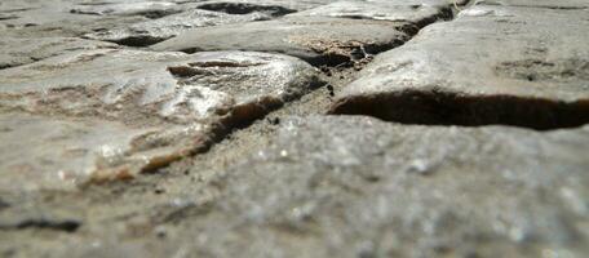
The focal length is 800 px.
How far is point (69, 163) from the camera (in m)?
0.420
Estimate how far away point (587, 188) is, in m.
0.376
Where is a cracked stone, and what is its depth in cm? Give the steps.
Pixel: (296, 38)
Opposite edges: (154, 45), (407, 38)
Size in the image = sqrt((407 - 154)^2 + (45 - 38)^2) = 253 px
True size ≈ 19.0 cm
Distance = focal length * true size / size in the image = 800 * 19.0 / 253 = 60.1 cm
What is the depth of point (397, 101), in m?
0.454
